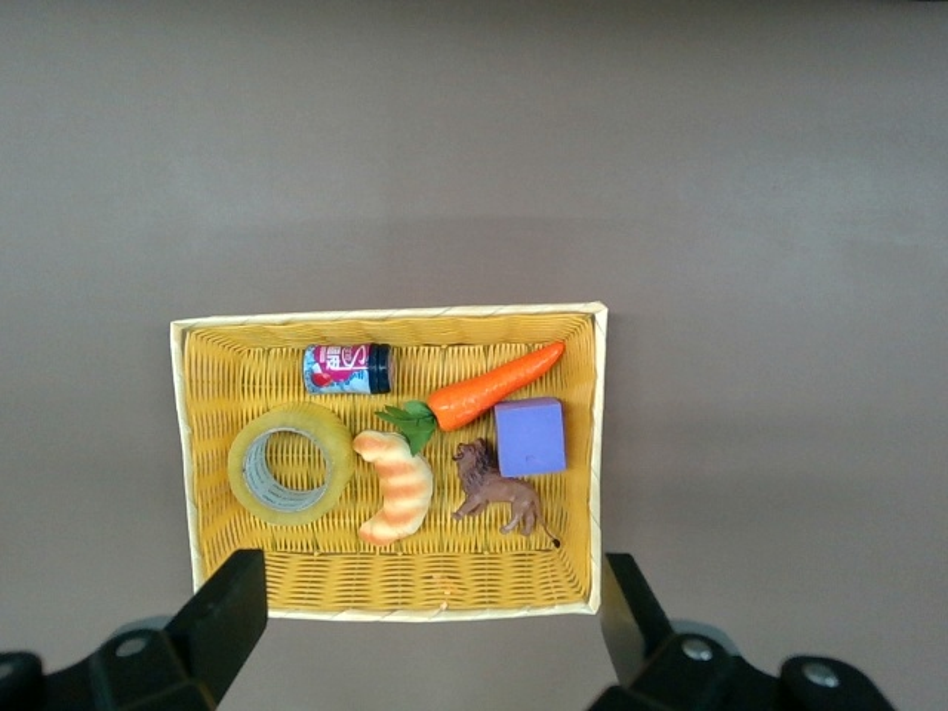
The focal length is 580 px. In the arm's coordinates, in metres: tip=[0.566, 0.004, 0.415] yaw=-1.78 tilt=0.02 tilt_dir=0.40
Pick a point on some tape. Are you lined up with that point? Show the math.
Tape: at (264, 496)
Spot straight below the gripper: (467, 380)
Gap right in the image: about -0.196 m
Gap up in the image: about -0.108 m
Image right, in the arm's axes = (cos(yaw), sin(yaw)) = (cos(-1.78), sin(-1.78)) = (-0.208, -0.978)
Image up, in the arm's axes = (-sin(yaw), cos(yaw)) = (0.978, -0.208)
Move = gap right * image right + gap up * image up = -0.196 * (-0.208, -0.978) + (-0.108) * (0.978, -0.208) = (-0.065, 0.214) m
Goal = tip + move = (0.566, 0.004) + (-0.065, 0.214) = (0.501, 0.218) m
Length of the move = sqrt((-0.065)^2 + 0.214^2) = 0.224 m
Lined up (within 0.02 m)? 0.224 >= 0.02, so no
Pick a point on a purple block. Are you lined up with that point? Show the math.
Purple block: at (531, 448)
Spot straight below the gripper: (467, 380)
Gap right in the image: about 0.057 m
Gap up in the image: about -0.057 m
Image right, in the arm's axes = (cos(yaw), sin(yaw)) = (cos(-1.78), sin(-1.78)) = (-0.208, -0.978)
Image up, in the arm's axes = (-sin(yaw), cos(yaw)) = (0.978, -0.208)
Move = gap right * image right + gap up * image up = 0.057 * (-0.208, -0.978) + (-0.057) * (0.978, -0.208) = (-0.068, -0.044) m
Goal = tip + move = (0.566, 0.004) + (-0.068, -0.044) = (0.498, -0.040) m
Length of the move = sqrt((-0.068)^2 + (-0.044)^2) = 0.081 m
Lined up (within 0.02 m)? 0.081 >= 0.02, so no
